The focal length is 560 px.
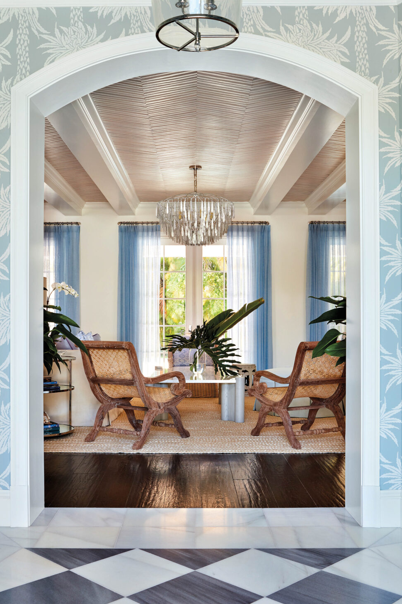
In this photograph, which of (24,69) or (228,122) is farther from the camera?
(228,122)

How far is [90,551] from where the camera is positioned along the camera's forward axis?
2572 millimetres

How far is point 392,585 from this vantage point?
226cm

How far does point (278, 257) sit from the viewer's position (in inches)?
333

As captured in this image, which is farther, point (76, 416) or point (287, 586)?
point (76, 416)

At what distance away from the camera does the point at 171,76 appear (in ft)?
12.2

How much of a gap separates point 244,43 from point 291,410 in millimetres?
3471

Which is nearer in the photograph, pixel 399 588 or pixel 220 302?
pixel 399 588

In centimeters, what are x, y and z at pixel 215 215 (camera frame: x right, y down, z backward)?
(16, -97, -622)

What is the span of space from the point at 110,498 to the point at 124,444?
4.39 feet

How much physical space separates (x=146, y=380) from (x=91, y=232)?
4081 millimetres

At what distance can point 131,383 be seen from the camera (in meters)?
4.52

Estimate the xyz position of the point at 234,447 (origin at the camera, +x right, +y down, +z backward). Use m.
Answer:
(0.27, 1.17, -4.60)

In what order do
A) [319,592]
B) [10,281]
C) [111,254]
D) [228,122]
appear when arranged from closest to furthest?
[319,592]
[10,281]
[228,122]
[111,254]

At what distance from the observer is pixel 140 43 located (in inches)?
112

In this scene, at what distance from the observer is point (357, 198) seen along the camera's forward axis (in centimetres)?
295

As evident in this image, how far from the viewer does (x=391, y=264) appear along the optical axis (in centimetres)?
289

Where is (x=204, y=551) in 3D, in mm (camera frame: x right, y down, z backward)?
(17, 1113, -2582)

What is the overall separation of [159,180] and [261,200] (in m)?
1.43

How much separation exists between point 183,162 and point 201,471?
330 centimetres

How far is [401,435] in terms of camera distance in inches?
114

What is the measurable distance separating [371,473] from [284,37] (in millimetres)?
2291

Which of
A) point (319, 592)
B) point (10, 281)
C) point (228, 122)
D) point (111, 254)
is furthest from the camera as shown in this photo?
point (111, 254)
